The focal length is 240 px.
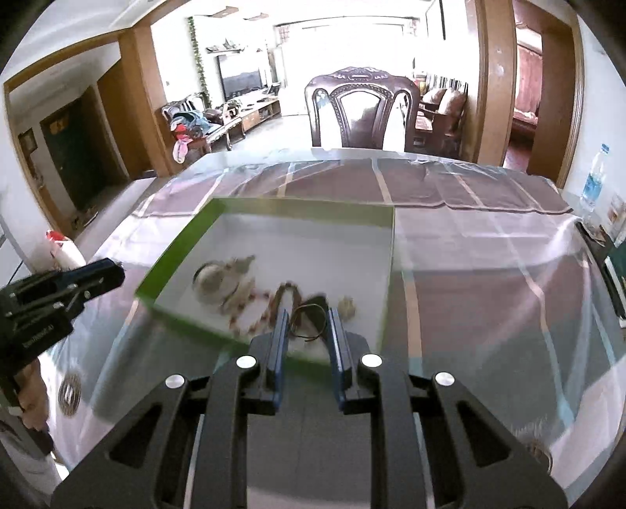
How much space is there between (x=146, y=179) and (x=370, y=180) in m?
3.841

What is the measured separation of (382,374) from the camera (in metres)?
0.069

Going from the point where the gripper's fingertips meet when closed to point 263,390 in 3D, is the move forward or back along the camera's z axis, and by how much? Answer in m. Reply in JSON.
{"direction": "back", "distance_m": 0.061}

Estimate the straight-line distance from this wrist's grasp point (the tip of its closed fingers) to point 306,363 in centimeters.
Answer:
6.5

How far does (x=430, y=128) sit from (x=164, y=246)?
8.212 ft

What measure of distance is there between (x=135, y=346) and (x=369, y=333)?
1.012 feet

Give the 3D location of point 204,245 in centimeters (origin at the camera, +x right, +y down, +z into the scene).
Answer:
(-16.5, -1.7, 35.2)

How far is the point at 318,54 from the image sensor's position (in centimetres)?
390.0

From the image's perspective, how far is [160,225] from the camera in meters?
0.466

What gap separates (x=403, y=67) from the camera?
3694 mm

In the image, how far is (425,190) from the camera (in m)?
0.435

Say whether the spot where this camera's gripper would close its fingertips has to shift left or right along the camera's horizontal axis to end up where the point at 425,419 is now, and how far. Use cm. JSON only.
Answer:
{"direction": "right", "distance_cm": 3.7}

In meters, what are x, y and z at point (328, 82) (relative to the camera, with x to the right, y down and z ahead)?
(0.073, -0.665, 0.752)

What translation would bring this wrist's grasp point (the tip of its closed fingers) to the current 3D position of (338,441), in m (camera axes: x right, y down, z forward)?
(0.025, 0.133, 0.042)

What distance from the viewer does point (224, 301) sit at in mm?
272

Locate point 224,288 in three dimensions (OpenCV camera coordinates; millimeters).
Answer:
(-105, 40, 284)

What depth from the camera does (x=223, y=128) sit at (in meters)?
2.852

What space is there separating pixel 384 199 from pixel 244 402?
16.61 inches

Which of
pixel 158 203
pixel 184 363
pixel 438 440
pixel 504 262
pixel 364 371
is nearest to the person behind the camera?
pixel 438 440

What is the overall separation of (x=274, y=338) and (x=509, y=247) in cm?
41.0

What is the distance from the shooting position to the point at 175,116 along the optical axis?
236.9 centimetres

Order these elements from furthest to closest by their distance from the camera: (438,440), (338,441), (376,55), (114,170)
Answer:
(376,55) > (114,170) > (338,441) > (438,440)

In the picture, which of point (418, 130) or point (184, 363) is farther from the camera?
point (418, 130)

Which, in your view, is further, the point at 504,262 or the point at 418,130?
the point at 418,130

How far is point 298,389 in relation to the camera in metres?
0.213

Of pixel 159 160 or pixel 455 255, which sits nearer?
pixel 455 255

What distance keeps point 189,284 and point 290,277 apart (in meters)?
0.150
